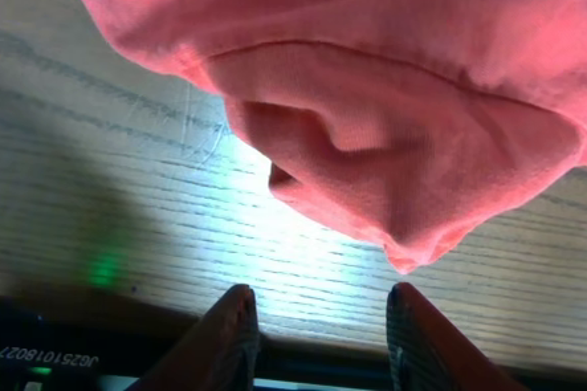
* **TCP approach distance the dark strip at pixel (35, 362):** 2.6 inches
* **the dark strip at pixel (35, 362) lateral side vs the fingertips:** Left
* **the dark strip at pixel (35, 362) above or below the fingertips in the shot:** Below
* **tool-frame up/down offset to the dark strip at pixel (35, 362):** 4.1 inches down
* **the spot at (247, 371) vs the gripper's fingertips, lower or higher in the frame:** Lower
